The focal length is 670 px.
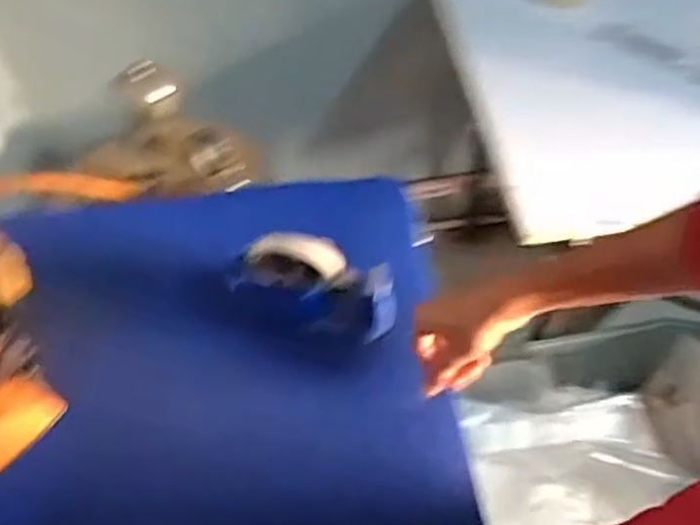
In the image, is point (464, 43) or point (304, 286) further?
point (464, 43)

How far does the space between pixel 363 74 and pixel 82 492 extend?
827 mm

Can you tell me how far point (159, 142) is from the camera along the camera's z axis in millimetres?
1082

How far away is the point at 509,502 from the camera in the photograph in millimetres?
1199

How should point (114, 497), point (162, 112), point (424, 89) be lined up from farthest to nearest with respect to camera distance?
point (424, 89), point (162, 112), point (114, 497)

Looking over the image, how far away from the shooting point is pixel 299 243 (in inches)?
24.61

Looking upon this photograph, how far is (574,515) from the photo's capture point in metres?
1.18

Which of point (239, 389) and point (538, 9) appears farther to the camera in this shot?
point (538, 9)

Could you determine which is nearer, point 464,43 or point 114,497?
point 114,497

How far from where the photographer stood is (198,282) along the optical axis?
0.69 meters

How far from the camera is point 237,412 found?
2.229 feet

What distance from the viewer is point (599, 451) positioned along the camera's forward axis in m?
1.18

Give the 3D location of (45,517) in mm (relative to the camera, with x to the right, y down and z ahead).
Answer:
(-290, 243, 621)

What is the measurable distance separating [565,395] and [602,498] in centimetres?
21.3

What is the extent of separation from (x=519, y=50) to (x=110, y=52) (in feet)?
2.44

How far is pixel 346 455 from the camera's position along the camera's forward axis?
67.4 centimetres

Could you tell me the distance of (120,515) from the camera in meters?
0.64

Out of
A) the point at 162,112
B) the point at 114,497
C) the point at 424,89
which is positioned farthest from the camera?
the point at 424,89

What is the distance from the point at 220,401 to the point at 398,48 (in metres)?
0.70

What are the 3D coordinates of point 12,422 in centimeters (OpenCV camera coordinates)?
(-32.4, 15.4, 62.7)

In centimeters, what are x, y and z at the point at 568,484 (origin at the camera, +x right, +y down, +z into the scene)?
(38.1, 38.9, 118.6)

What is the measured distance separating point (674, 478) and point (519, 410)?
279 millimetres

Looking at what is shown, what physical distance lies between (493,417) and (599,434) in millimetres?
206
